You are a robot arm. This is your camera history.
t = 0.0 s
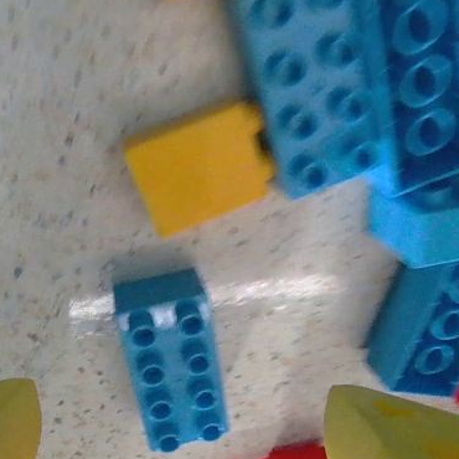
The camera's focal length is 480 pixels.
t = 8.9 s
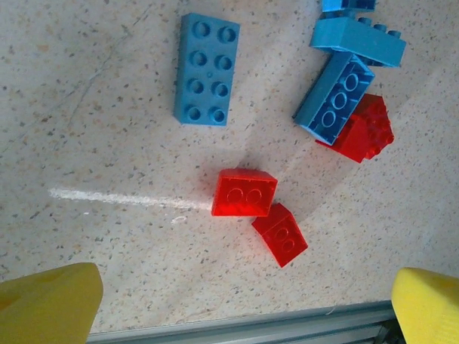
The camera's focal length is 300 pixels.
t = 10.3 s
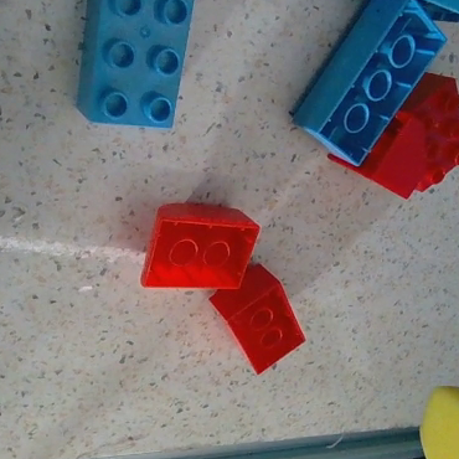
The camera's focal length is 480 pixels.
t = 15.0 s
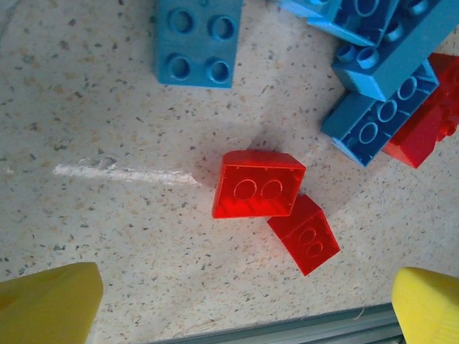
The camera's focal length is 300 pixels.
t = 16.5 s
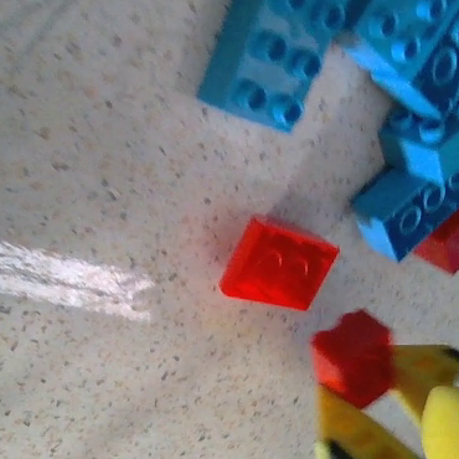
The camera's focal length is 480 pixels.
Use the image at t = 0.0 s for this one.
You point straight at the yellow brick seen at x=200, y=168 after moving 5 mm right and 23 mm up.
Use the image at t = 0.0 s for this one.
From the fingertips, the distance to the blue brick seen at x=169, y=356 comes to 73 mm.
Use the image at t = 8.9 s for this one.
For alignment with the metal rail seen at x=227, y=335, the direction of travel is left.
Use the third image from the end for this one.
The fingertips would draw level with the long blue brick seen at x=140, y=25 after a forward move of 103 mm.
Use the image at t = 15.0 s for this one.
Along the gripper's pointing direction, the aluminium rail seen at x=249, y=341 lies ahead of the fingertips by 98 mm.
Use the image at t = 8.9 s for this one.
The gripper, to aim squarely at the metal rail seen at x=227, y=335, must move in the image down.
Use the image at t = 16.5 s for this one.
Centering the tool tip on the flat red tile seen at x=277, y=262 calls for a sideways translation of 38 mm right.
